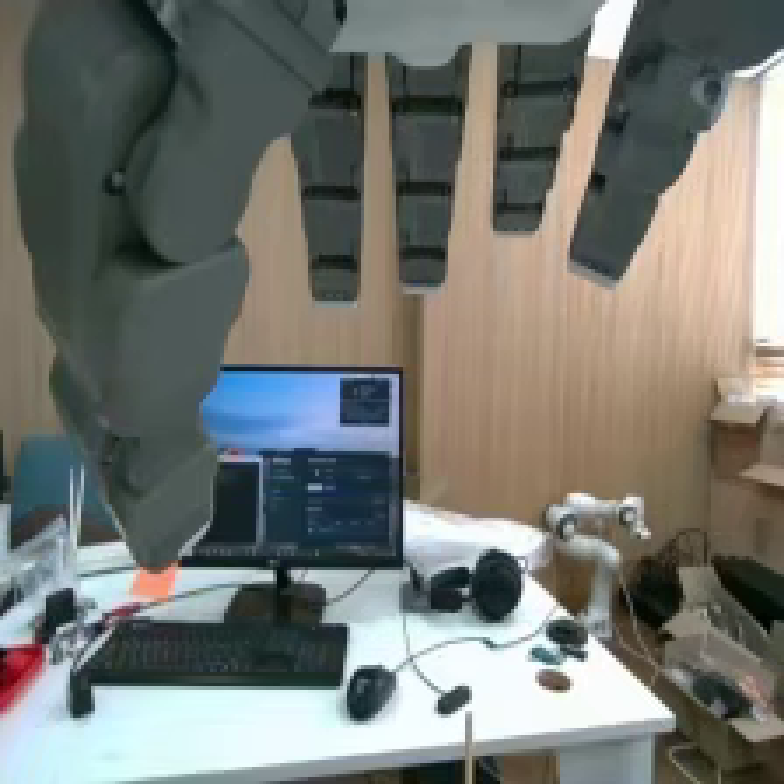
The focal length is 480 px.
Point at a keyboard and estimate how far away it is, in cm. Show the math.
Pixel: (141, 652)
Edge pixels: (96, 651), (345, 655)
Apparent size = sqrt((345 - 96)^2 + (655 - 651)^2) = 249 px
Actual size: about 44.0 cm
Distance from the camera = focal length * actual size / apparent size = 480 * 44.0 / 249 = 84.8 cm
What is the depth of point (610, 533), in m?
2.926
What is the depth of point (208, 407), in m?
1.039
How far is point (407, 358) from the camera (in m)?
2.798
